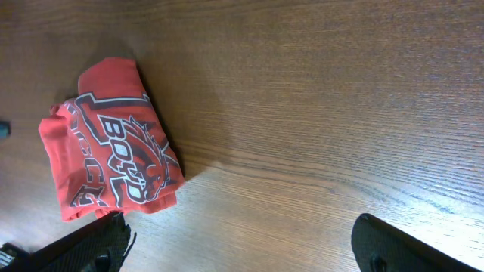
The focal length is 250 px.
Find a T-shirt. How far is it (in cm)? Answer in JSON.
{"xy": [116, 172], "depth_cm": 26.6}
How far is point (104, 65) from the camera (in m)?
0.27
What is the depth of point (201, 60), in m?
0.27
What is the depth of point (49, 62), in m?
0.38
